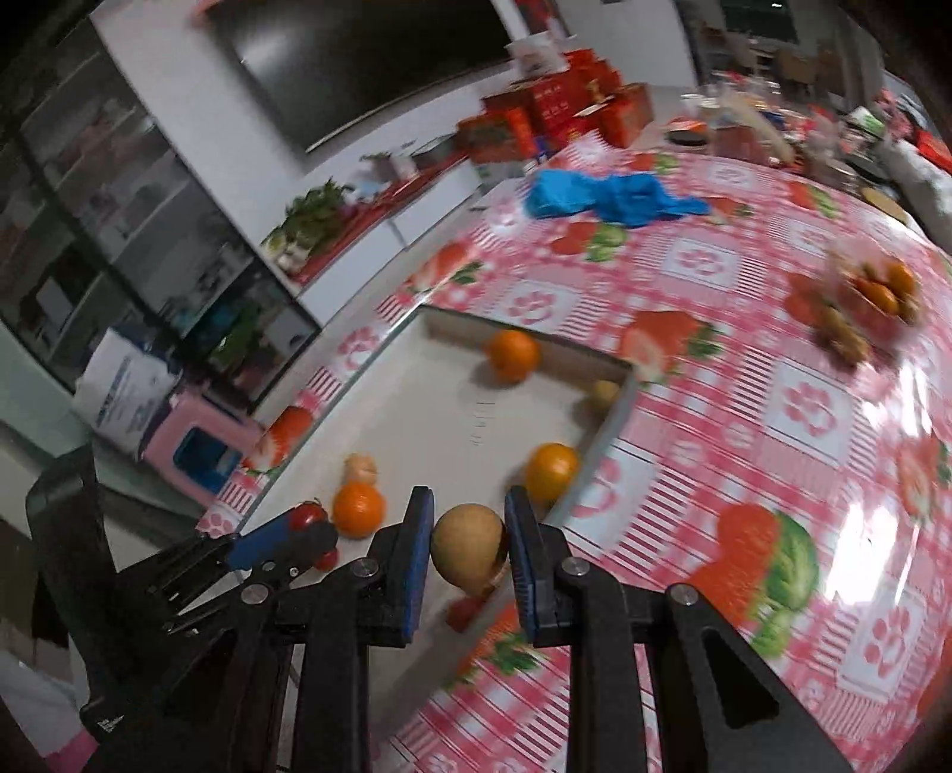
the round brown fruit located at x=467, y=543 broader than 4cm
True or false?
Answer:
False
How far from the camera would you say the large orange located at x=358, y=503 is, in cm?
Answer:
23.1cm
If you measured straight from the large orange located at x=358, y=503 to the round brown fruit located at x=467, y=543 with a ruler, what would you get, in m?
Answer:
0.150m
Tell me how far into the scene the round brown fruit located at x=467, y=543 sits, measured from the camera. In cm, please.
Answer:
10.2cm
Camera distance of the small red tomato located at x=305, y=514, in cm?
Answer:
18.8cm
